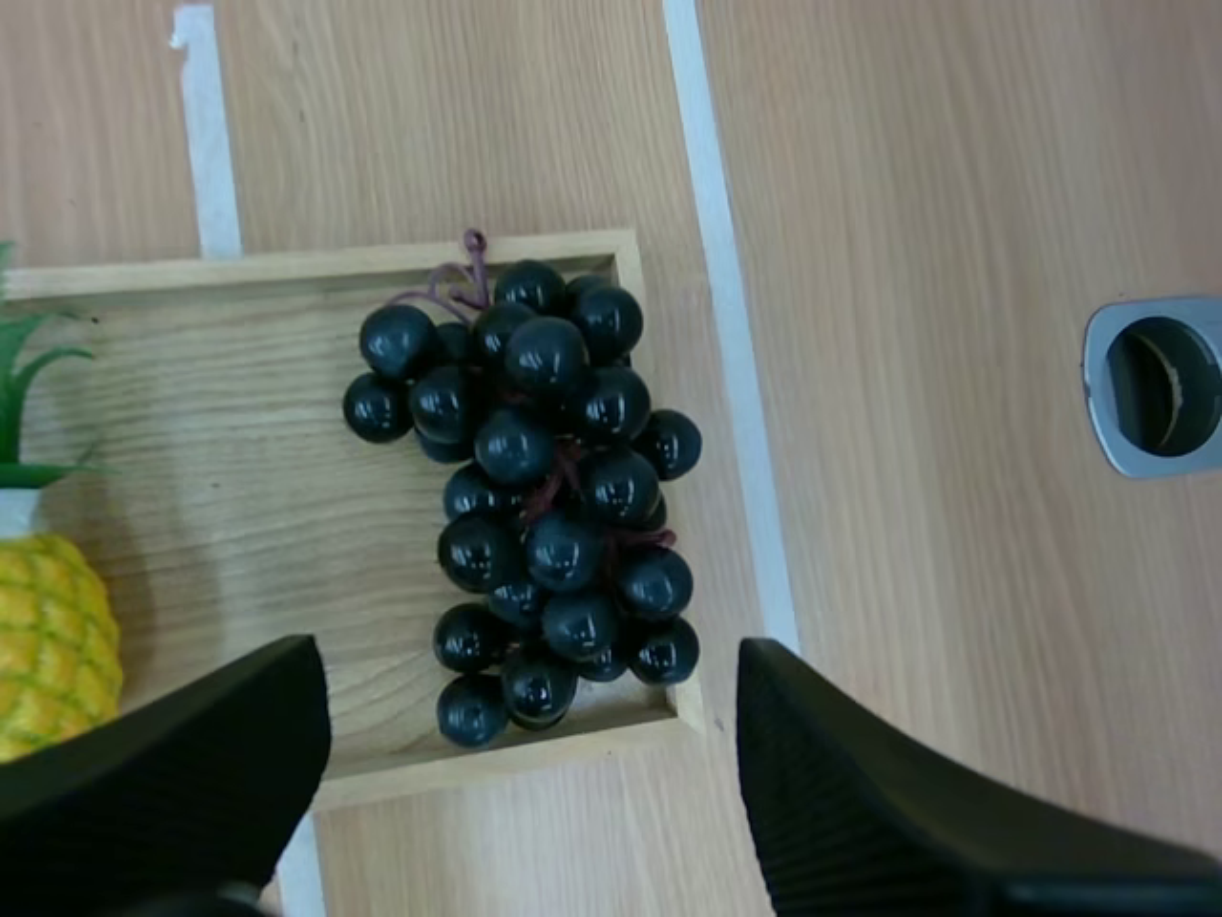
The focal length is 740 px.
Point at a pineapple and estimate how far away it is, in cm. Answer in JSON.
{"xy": [62, 677], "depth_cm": 17.5}
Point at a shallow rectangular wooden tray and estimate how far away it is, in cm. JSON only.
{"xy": [239, 524], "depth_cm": 22.4}
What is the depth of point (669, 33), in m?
0.266
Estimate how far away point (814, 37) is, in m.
0.275
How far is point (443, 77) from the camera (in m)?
0.252
